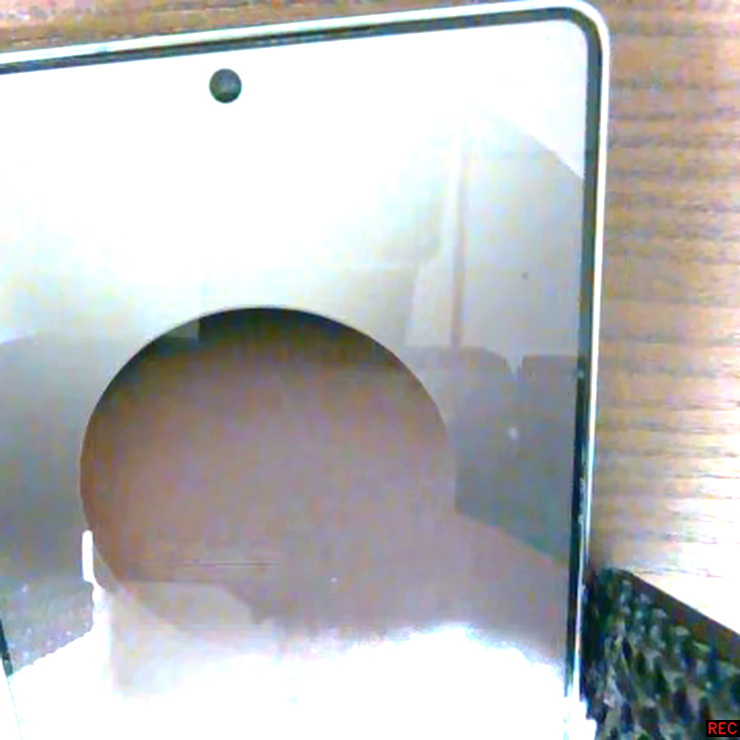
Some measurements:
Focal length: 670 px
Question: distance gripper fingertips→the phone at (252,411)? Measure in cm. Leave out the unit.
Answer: 3.1

